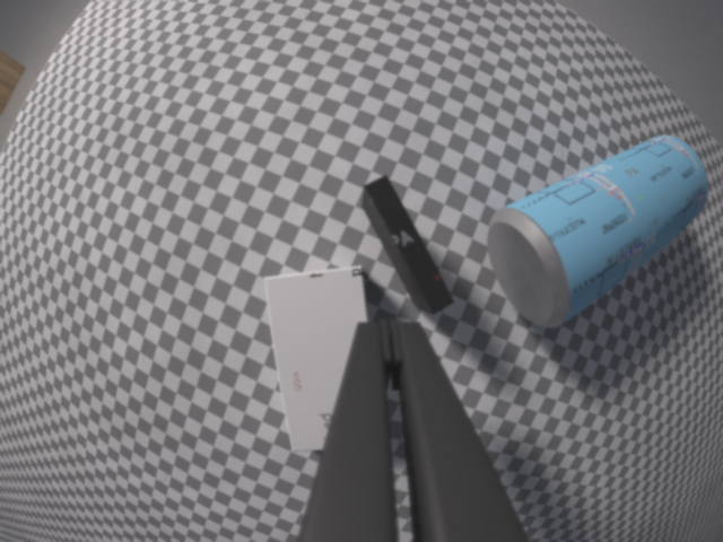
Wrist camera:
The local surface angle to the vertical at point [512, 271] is 0 degrees.
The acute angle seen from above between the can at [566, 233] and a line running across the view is 25 degrees.
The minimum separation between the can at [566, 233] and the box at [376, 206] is 0.031 m.
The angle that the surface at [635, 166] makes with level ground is 44 degrees.
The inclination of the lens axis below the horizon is 88 degrees.
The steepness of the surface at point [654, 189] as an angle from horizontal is 14 degrees.
